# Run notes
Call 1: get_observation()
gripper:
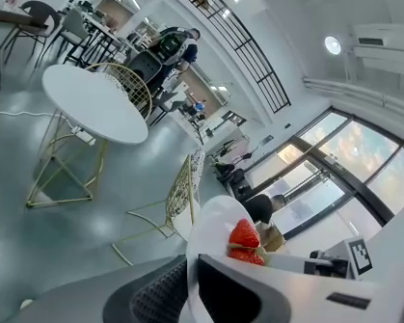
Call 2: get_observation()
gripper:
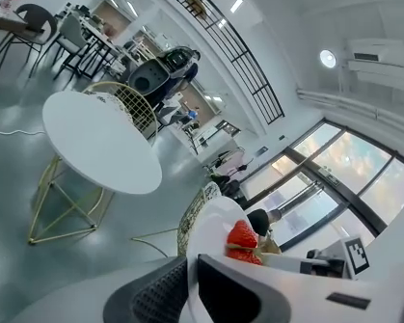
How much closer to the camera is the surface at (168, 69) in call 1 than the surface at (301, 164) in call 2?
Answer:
2.24m
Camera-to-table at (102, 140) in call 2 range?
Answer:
0.44m
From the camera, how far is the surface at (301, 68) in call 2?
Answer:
4.23m
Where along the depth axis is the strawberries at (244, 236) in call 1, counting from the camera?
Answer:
0.14m
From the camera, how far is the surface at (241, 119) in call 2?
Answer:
5.48m
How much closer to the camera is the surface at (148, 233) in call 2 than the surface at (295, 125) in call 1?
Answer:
3.38m
